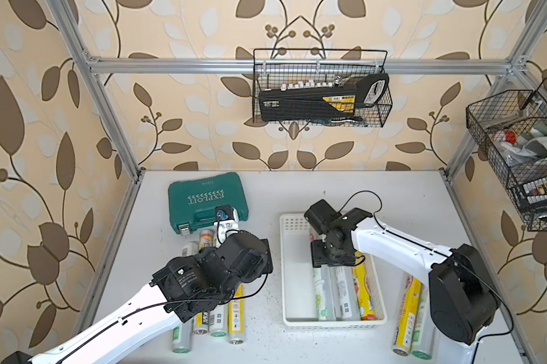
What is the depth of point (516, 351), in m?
0.841
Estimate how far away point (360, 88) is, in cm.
84.2
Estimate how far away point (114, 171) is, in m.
1.154
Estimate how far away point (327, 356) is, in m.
0.834
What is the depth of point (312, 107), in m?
0.853
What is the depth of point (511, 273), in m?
0.972
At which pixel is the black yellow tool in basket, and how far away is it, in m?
(341, 100), 0.829 m
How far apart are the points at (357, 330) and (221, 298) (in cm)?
50.5
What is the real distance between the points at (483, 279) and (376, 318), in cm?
39.6
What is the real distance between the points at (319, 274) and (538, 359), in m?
0.603
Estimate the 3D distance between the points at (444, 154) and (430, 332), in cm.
67.3
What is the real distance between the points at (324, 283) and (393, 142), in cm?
57.0
